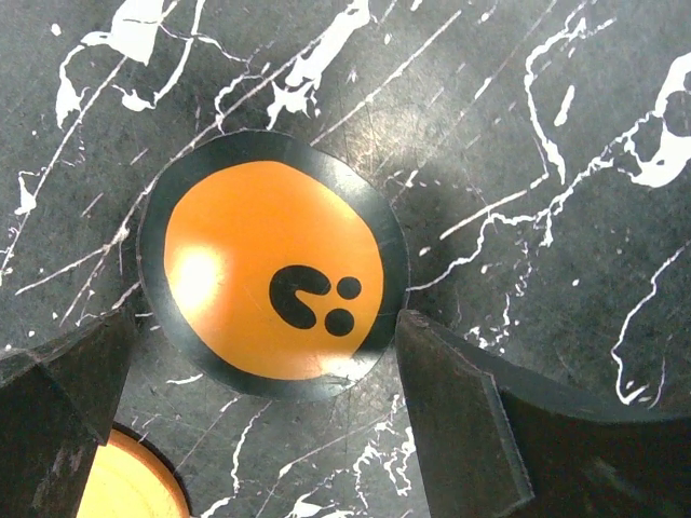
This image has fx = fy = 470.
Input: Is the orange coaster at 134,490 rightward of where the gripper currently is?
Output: No
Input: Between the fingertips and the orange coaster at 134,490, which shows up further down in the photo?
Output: The orange coaster at 134,490
